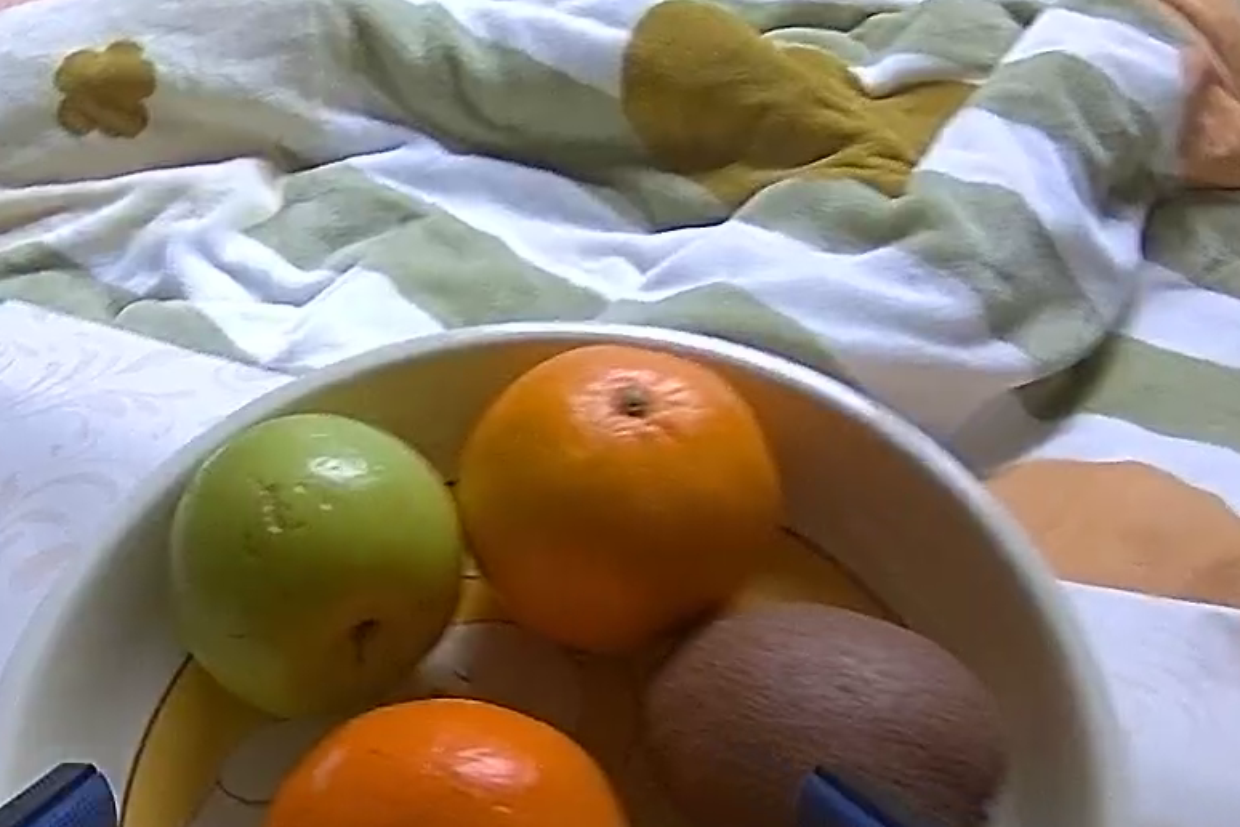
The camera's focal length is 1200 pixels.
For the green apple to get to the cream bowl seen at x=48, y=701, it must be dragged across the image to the left.
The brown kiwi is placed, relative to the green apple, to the right in this shot.
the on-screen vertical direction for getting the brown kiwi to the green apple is up
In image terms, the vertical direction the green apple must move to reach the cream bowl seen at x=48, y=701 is down.
